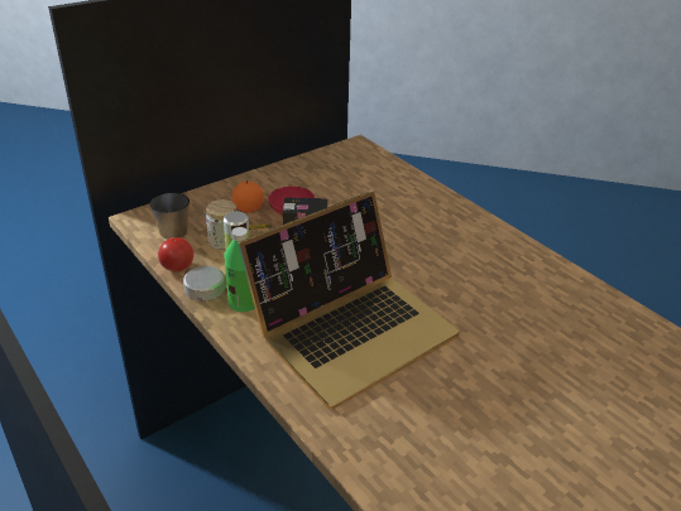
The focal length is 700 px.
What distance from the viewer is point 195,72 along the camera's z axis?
69.53 inches

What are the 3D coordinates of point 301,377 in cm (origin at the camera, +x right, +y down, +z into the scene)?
(-7.2, 22.5, 130.6)

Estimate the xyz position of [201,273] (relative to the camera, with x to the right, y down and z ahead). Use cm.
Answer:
(-29.6, 3.7, 150.6)

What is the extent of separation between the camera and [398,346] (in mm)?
1372

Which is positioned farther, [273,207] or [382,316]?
[273,207]

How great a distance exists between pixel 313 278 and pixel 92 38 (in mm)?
747

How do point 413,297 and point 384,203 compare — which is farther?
point 384,203

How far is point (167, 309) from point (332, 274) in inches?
32.78

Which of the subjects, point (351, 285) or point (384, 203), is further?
point (384, 203)

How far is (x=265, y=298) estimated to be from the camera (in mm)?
1371

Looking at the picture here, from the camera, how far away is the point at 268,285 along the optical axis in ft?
4.495

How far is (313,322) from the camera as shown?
142.1 cm

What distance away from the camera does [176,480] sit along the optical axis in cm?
220.2

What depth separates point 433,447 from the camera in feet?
3.924

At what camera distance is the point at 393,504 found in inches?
43.66

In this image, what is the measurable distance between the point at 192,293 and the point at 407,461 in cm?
57.7

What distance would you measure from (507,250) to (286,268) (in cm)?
57.1

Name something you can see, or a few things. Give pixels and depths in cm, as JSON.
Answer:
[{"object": "can", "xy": [204, 283], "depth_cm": 147.9}, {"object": "cup", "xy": [171, 220], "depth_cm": 161.8}, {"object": "laptop", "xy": [337, 302], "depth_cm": 147.2}, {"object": "bottle", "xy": [238, 274], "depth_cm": 140.2}]
